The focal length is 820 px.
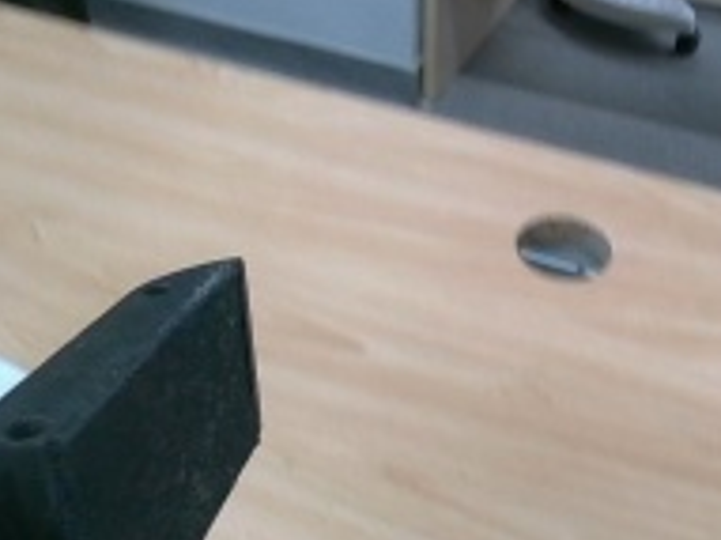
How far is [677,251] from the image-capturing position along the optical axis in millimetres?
407

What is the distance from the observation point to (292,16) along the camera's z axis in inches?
64.66

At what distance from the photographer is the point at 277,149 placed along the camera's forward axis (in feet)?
1.587

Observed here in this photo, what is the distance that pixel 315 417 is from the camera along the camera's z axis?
342 mm

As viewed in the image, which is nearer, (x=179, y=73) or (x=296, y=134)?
(x=296, y=134)

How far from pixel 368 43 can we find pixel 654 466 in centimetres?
138.8

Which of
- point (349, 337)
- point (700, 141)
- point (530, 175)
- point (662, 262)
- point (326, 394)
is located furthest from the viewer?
point (700, 141)

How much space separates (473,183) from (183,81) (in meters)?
0.204

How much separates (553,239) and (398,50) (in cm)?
122.8

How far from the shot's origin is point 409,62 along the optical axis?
157.9 centimetres

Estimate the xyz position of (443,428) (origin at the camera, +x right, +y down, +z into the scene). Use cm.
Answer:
(3.4, 6.4, 33.3)

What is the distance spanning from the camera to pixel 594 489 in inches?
12.11

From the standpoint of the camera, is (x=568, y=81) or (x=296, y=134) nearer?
(x=296, y=134)

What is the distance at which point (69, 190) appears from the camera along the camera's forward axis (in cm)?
45.8

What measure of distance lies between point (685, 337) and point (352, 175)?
0.658ft

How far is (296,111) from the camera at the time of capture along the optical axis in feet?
1.683

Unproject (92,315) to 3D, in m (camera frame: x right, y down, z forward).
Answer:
(-0.114, 0.019, 0.391)

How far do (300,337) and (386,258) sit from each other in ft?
0.211

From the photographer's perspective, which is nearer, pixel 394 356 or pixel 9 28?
pixel 394 356

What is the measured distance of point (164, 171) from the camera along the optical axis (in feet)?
1.539

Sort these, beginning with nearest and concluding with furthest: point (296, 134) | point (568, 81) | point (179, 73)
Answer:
1. point (296, 134)
2. point (179, 73)
3. point (568, 81)

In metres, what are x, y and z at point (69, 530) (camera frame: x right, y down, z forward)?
(-0.021, 0.019, 0.067)

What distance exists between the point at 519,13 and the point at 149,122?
1.565 metres
